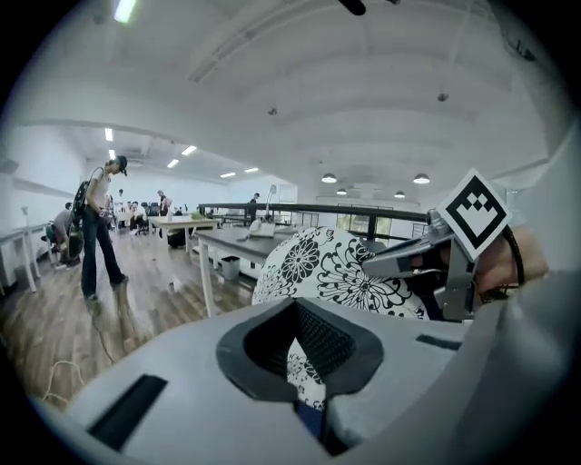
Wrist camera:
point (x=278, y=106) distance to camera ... 2.79 meters
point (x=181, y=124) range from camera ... 1.68 meters
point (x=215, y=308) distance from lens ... 1.11 meters
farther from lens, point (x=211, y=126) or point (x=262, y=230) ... point (x=211, y=126)
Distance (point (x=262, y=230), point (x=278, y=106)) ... 3.68 meters
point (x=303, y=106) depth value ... 2.74 meters
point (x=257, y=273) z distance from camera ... 1.78 meters
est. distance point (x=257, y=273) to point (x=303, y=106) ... 3.90 meters
